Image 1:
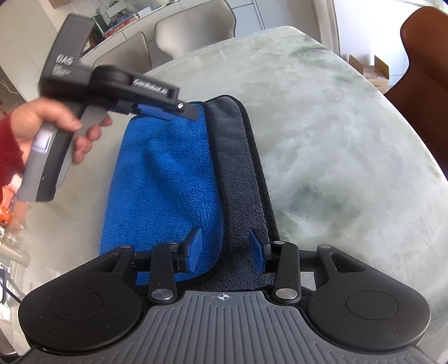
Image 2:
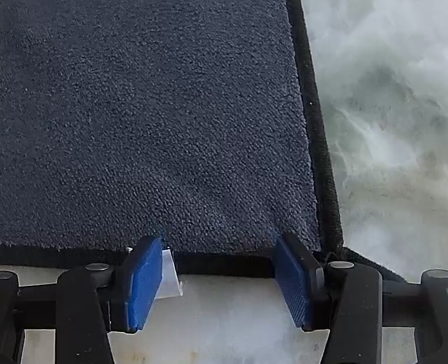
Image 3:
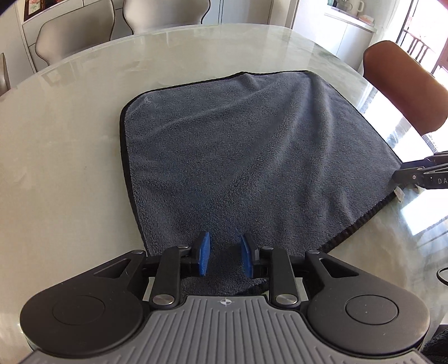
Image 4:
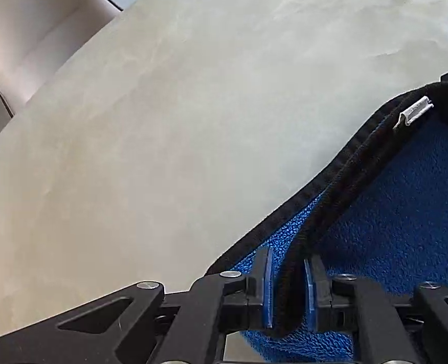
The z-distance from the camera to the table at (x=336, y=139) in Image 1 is 20 cm.
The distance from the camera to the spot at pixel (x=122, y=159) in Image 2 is 18 cm.
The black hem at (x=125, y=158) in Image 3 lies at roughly 21 cm from the camera.
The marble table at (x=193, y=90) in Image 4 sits 31 cm from the camera.
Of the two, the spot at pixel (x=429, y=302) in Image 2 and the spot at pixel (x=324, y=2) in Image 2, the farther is the spot at pixel (x=324, y=2) in Image 2.
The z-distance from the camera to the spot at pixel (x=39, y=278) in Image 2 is 17 cm.
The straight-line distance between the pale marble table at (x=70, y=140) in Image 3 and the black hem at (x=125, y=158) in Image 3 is 11 cm.
